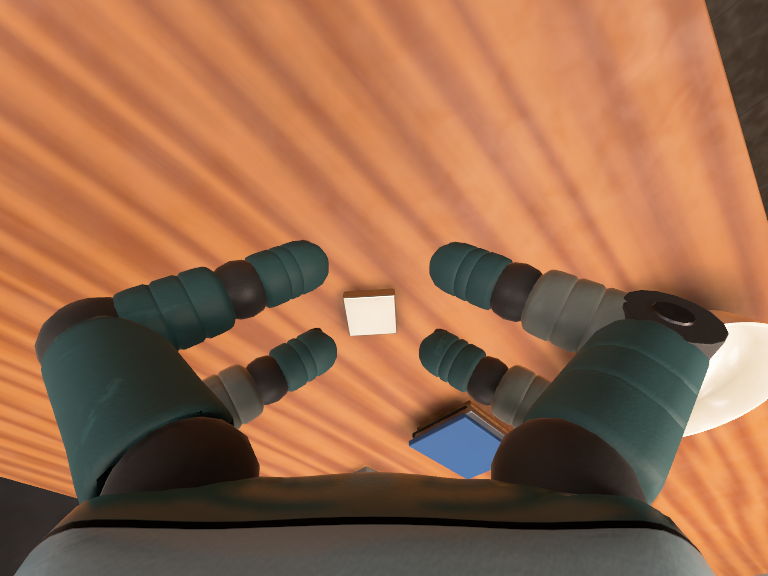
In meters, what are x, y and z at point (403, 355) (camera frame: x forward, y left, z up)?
(0.359, -0.022, -0.076)

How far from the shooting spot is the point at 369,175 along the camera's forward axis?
0.805 ft

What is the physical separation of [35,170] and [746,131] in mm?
1735

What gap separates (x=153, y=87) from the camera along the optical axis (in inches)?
8.32

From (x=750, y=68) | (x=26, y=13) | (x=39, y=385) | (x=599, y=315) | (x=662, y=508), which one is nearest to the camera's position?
(x=599, y=315)

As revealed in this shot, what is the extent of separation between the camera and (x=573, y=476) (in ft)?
0.128

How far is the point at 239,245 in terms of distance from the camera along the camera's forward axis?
0.914 feet

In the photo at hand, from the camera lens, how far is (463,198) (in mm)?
256

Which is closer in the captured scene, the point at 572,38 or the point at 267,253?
the point at 267,253

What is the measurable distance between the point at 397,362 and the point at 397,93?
10.43 inches

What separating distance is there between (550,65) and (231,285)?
24.2cm

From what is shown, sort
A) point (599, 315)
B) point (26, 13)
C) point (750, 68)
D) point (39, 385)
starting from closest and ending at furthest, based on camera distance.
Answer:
1. point (599, 315)
2. point (26, 13)
3. point (39, 385)
4. point (750, 68)

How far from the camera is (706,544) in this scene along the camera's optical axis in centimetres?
71.8

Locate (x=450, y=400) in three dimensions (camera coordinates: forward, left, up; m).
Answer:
(0.407, -0.085, -0.144)

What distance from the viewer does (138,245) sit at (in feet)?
0.911

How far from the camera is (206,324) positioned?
0.075m

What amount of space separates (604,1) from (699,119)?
11.2 centimetres

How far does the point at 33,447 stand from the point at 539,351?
2.332 ft

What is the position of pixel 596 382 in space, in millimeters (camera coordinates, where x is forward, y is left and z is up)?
(51, -34, -15)

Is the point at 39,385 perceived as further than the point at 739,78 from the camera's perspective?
No

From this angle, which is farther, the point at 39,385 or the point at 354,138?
the point at 39,385

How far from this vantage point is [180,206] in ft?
0.846

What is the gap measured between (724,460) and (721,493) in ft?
0.443
